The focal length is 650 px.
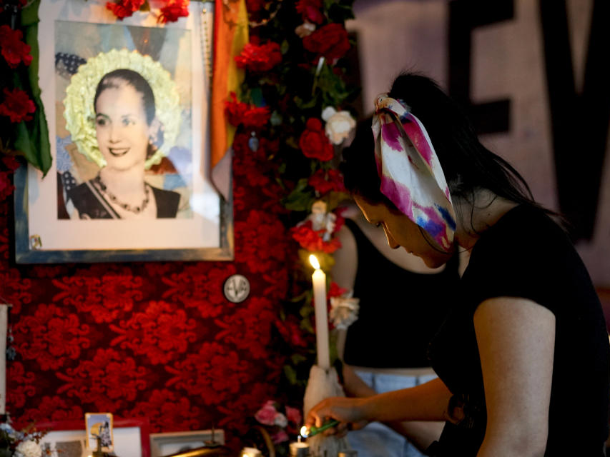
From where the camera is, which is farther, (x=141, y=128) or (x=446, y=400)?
(x=141, y=128)

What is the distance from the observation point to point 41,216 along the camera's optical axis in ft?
6.24

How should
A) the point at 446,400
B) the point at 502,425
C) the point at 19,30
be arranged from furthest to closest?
the point at 19,30 > the point at 446,400 > the point at 502,425

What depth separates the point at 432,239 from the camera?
46.8 inches

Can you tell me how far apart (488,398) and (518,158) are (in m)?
2.18

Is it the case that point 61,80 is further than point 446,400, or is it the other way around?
point 61,80

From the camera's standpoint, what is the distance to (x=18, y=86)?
73.0 inches

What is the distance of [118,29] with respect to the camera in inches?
77.6

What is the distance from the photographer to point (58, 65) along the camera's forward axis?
1923 mm

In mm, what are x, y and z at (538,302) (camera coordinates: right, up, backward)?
(355, -112, -991)

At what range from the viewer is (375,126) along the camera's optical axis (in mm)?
1197

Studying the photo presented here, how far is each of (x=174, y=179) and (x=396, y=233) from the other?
95cm

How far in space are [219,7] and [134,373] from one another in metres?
1.18

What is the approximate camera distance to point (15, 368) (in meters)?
1.92

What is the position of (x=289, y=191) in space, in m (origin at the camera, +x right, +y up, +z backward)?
(-0.05, 0.12, -2.13)

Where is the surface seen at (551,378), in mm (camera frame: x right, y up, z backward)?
(366, -224, -973)

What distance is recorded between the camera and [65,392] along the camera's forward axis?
196cm

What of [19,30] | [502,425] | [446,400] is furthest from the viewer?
[19,30]

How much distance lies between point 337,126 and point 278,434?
0.98 meters

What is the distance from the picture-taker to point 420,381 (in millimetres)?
2116

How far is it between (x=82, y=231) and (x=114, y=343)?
360 mm

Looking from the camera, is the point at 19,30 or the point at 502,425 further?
the point at 19,30

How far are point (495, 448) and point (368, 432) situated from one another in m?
1.19
